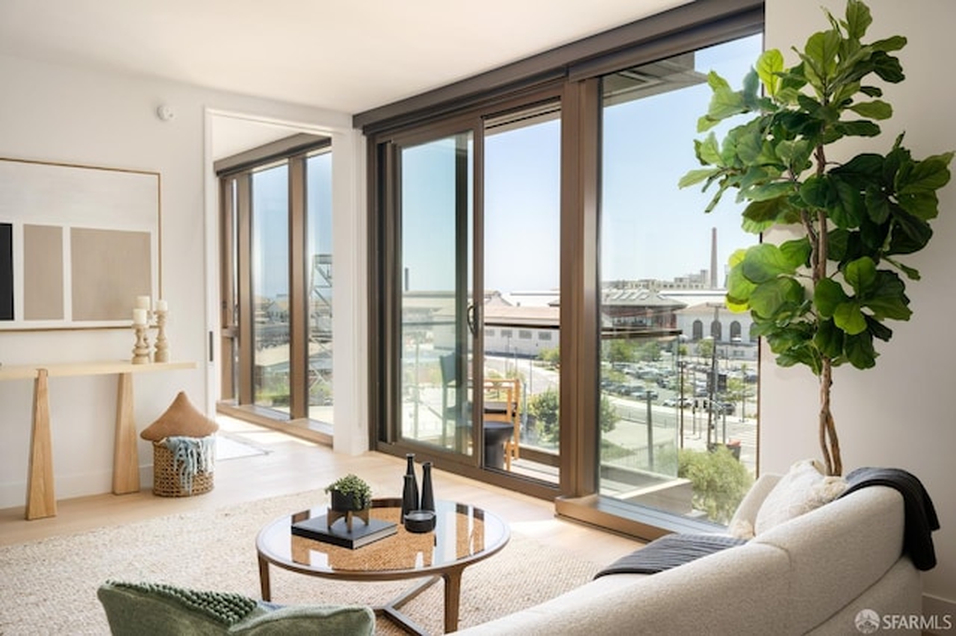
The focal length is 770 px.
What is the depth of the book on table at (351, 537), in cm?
273.0
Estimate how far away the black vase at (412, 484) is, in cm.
292.2
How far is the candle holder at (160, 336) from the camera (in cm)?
472.9
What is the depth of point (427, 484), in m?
2.928
